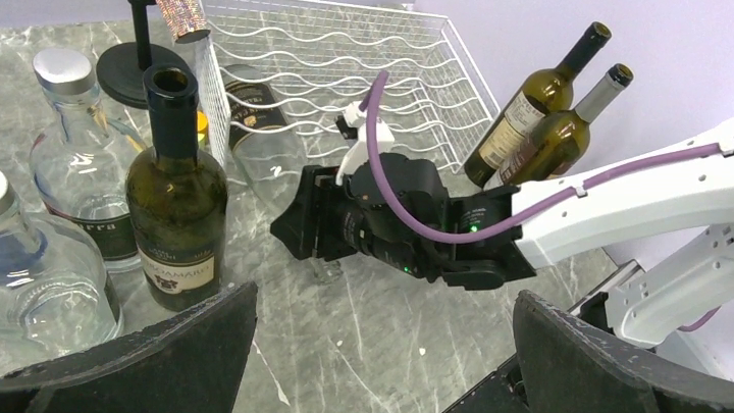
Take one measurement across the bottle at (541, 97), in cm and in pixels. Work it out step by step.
Real size ≈ 29.0 cm
Opposite edges: (464, 170), (611, 33)
Apparent size = √((611 - 464)² + (170 - 33)²) = 201 px
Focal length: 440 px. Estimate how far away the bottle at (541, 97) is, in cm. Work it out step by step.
Depth = focal length × real size / apparent size = 440 × 29.0 / 201 = 63.5 cm
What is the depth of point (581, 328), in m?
0.11
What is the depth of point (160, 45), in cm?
64.1
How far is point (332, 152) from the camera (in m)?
0.66
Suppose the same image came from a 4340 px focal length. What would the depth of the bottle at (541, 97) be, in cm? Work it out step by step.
Depth = focal length × real size / apparent size = 4340 × 29.0 / 201 = 626.2 cm
